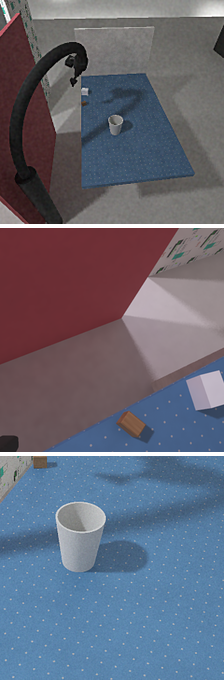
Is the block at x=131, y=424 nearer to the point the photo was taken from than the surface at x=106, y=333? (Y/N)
Y
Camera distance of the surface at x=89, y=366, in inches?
about 42.2 inches
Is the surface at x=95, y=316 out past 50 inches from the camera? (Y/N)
N
